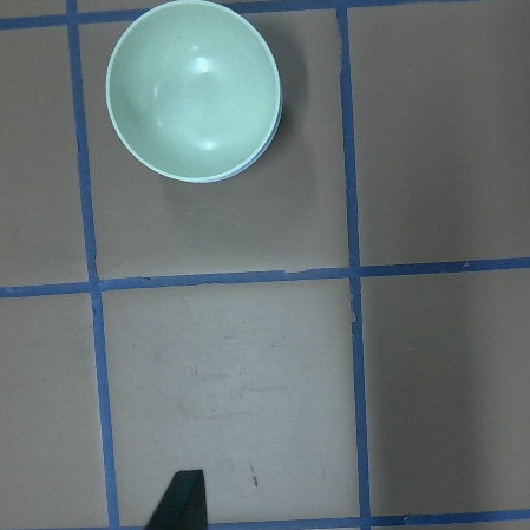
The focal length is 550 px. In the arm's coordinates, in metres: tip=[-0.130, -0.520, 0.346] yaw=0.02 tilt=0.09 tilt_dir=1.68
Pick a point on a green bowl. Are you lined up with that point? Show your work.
Green bowl: pixel (194, 86)
Where the gripper would land: (346, 334)
Gap right in the picture: about -0.131 m
Gap up in the picture: about 0.225 m
Picture right, in the arm's axes = (cos(yaw), sin(yaw)) = (cos(0.02), sin(0.02)) = (1.000, 0.020)
Picture up, in the arm's axes = (-sin(yaw), cos(yaw)) = (-0.020, 1.000)
Move = gap right * picture right + gap up * picture up = -0.131 * (1.000, 0.020) + 0.225 * (-0.020, 1.000) = (-0.136, 0.222) m
Goal = tip + move = (-0.130, -0.520) + (-0.136, 0.222) = (-0.266, -0.298) m
Length of the move = sqrt((-0.136)^2 + 0.222^2) = 0.260 m
Lined up (within 0.02 m)? 0.260 >= 0.02, so no
